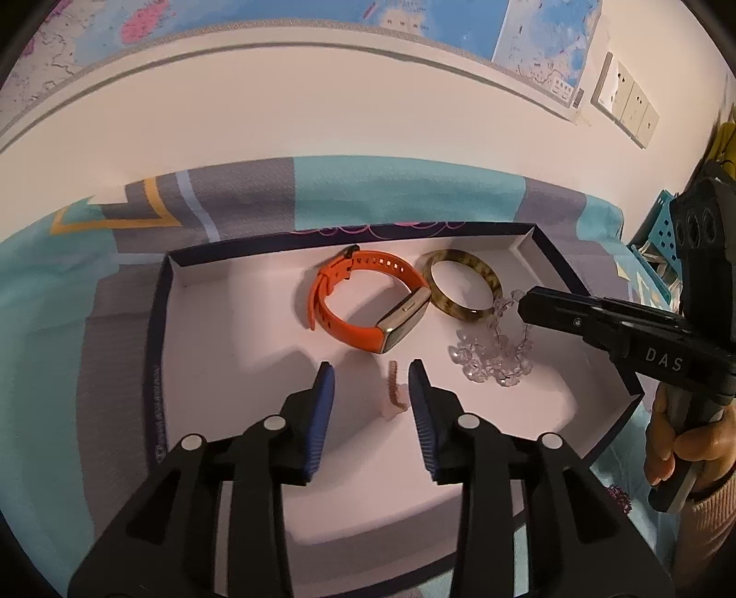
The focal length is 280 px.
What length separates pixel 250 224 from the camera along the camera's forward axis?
0.209 m

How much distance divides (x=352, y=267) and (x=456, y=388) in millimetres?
100

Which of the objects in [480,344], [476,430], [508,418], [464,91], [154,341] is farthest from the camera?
[464,91]

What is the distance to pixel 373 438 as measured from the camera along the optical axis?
0.126 metres

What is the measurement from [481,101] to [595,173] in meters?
0.279

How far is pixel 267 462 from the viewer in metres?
0.061

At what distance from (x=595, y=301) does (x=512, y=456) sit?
0.123 m

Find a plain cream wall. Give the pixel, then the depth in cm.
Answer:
[368, 101], 18.2 cm

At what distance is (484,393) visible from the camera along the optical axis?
0.492ft

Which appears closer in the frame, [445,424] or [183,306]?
[445,424]

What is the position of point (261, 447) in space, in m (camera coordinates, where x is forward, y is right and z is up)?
(0.066, -0.030, -0.041)

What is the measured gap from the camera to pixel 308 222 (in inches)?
8.92

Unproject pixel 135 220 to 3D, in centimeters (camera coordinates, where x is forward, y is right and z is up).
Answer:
(16.4, -19.0, 6.2)

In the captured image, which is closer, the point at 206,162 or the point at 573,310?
the point at 573,310

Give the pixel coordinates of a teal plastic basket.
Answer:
[658,257]

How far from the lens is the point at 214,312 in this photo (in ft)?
0.491

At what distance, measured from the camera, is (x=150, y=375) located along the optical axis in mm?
96

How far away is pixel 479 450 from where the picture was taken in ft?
0.211

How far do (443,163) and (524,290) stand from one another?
0.138 metres
